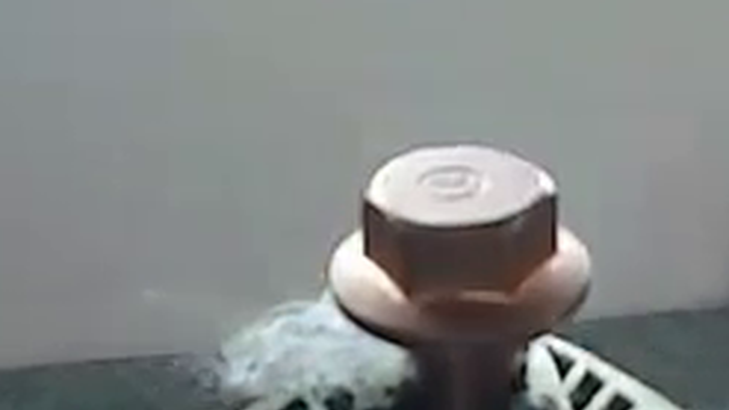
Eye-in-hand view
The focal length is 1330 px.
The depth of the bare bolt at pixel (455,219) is 11.0 cm.
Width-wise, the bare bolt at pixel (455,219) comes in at 1.6 cm.
